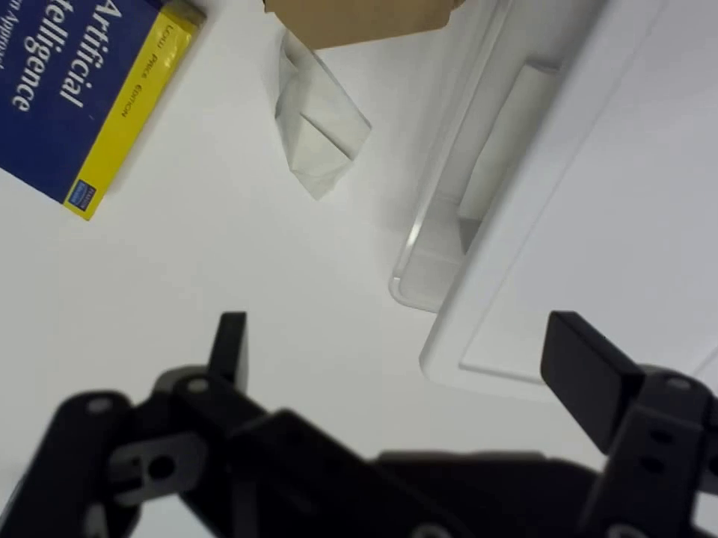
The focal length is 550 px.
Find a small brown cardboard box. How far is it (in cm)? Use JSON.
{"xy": [331, 23], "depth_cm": 33.0}
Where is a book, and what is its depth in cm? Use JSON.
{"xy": [32, 77], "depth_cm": 37.8}
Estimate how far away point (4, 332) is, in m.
0.600
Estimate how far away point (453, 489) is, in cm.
8.8
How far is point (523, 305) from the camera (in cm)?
35.2
